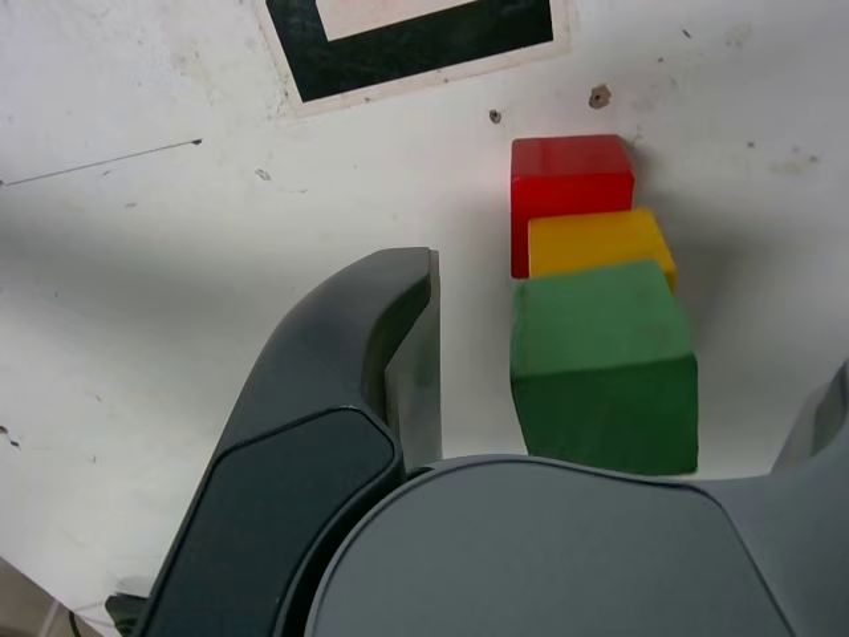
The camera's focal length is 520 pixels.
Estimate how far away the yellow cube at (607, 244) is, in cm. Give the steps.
True size ≈ 4.2 cm
Endpoints: (529, 236), (668, 251)
Size in pixels = √((668 - 529)² + (251 - 236)²) = 140 px
Depth = focal length · true size / size in pixels = 520 · 4.2 / 140 = 15.6 cm
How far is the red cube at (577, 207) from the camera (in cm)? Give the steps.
True size ≈ 3.9 cm
Endpoints: (511, 207), (630, 207)
Size in pixels = 630 - 511 = 119 px
Depth = focal length · true size / size in pixels = 520 · 3.9 / 119 = 17.0 cm
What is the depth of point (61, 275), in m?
0.275
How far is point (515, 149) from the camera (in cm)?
19.4
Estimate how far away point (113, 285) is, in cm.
27.6
